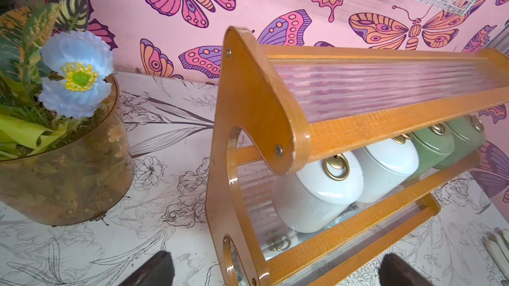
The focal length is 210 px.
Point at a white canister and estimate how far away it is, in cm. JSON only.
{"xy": [314, 193], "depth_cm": 18.1}
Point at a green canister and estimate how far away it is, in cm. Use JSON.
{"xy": [467, 126], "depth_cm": 32.1}
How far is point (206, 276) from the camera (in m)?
0.318
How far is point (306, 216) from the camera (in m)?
0.206
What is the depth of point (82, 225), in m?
0.310
